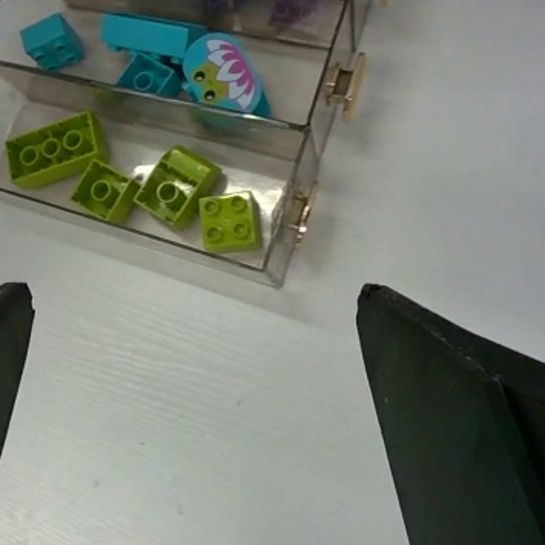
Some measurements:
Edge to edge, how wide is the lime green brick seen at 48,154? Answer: My estimate is 1.5 inches.
